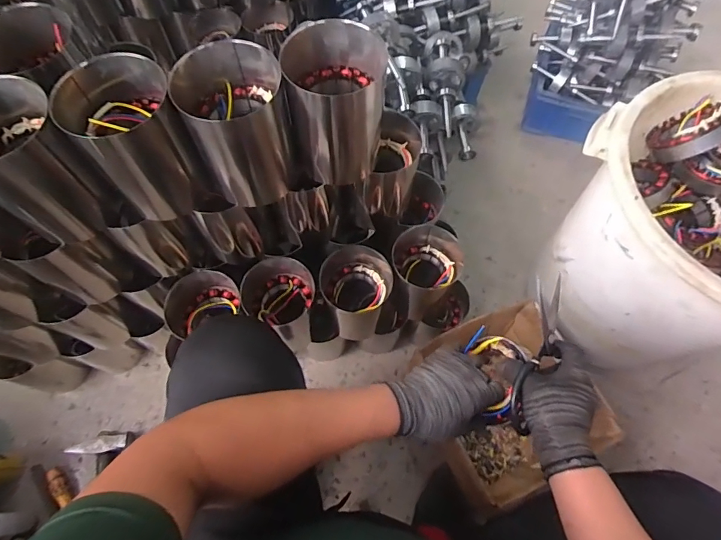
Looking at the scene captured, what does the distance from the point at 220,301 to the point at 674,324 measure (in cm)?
74.7

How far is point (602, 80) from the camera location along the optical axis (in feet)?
3.539

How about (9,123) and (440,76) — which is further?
(440,76)

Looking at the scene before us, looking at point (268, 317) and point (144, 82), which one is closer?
point (144, 82)

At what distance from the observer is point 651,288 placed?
0.652 metres

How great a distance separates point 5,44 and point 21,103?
0.261ft

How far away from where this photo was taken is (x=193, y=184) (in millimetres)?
576

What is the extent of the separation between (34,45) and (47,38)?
0.064 feet

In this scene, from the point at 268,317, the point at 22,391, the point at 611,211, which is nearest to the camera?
the point at 611,211

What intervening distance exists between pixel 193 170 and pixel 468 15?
795mm

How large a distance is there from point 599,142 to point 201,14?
0.847 m

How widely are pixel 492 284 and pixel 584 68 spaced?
579mm

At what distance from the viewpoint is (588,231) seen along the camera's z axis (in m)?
0.730

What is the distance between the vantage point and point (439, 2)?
990 mm

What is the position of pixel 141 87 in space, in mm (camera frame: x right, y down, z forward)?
(-275, -229, 537)

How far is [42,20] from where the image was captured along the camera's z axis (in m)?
0.539

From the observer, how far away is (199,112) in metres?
0.527

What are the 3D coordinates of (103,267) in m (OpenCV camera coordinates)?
(-0.390, -0.003, 0.650)

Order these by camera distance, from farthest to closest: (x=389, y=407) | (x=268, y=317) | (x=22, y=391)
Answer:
(x=22, y=391) > (x=268, y=317) > (x=389, y=407)

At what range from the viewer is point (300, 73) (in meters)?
0.545

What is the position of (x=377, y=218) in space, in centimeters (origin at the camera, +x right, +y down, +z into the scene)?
(2.9, -8.9, 74.5)

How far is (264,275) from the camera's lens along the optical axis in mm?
789

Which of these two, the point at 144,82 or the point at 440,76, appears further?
the point at 440,76
